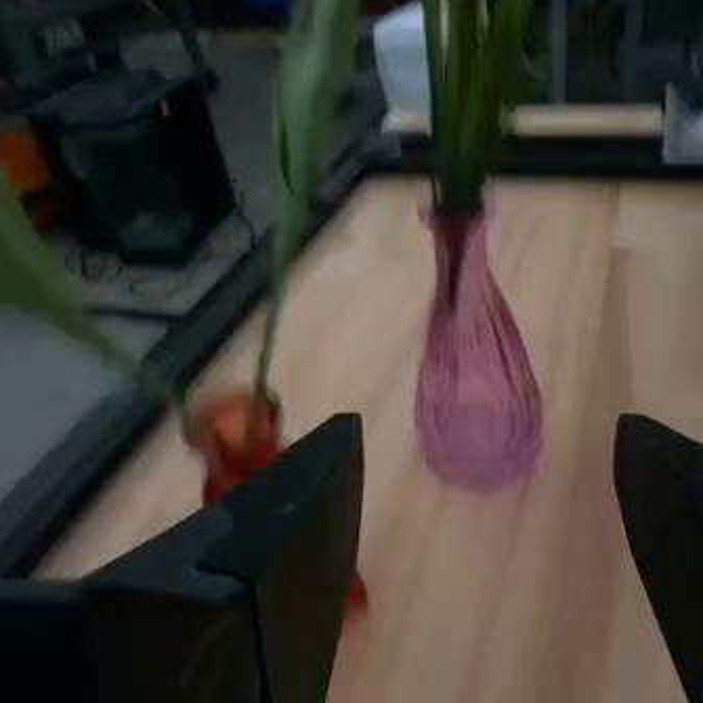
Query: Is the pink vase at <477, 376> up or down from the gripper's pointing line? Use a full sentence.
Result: For pointing at the pink vase at <477, 376>, the required vertical shift in the end effector's frame is down.
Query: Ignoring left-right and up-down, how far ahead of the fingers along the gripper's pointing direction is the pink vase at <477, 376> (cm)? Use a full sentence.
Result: The along-axis distance from the fingertips to the pink vase at <477, 376> works out to 20.5 cm.
